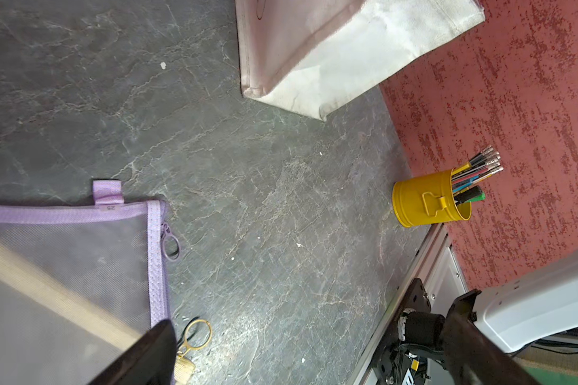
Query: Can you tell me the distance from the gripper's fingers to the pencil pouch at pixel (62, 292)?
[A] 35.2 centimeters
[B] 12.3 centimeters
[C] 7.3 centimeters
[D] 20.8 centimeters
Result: D
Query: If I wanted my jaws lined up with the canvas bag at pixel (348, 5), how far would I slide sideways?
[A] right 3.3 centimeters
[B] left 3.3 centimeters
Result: A
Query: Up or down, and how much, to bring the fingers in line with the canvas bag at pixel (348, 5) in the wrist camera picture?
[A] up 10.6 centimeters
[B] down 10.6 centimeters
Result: A
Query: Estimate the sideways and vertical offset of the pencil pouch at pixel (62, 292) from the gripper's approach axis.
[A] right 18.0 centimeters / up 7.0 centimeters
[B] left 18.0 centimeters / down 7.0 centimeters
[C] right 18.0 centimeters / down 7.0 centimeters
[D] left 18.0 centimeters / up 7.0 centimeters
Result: B
